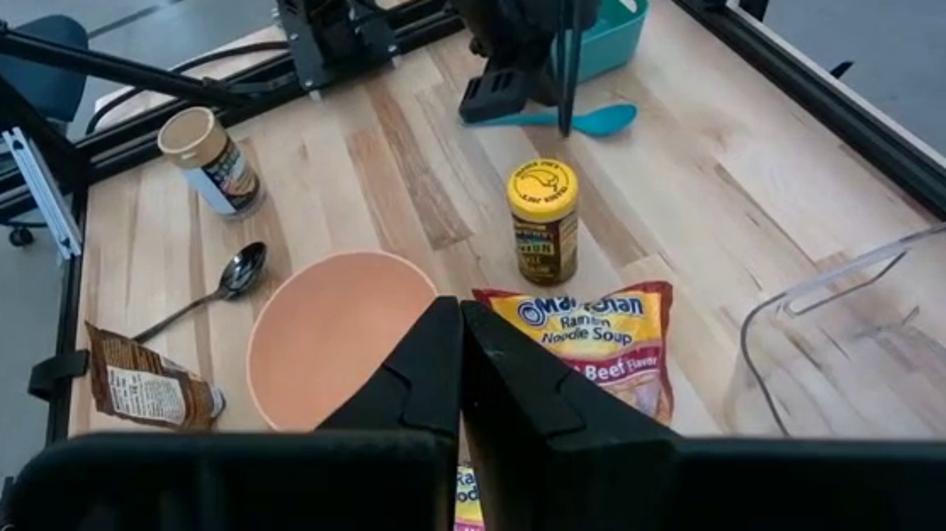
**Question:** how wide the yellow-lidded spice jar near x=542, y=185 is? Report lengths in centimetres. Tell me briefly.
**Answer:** Approximately 4.4 centimeters.

